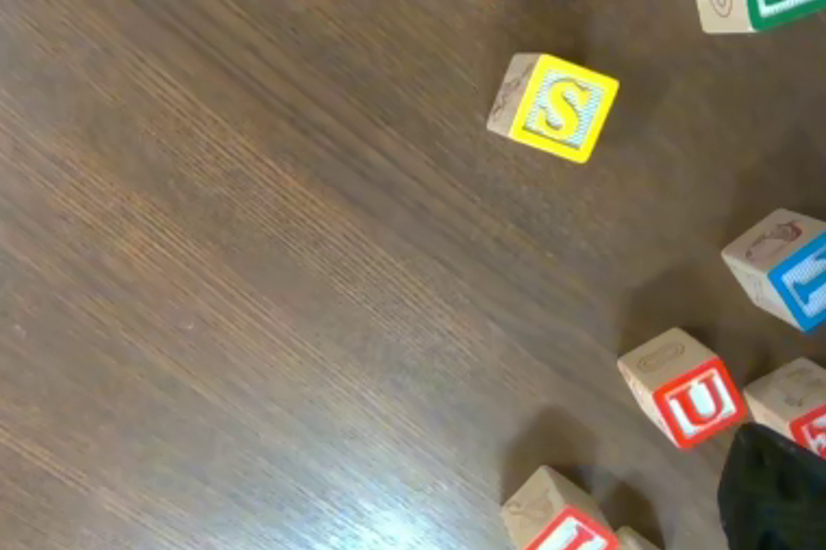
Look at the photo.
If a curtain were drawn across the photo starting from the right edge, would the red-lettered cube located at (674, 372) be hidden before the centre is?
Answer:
Yes.
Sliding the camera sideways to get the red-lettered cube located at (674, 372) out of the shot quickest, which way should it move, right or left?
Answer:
Left.
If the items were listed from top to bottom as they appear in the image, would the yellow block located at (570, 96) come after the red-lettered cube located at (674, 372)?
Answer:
No.
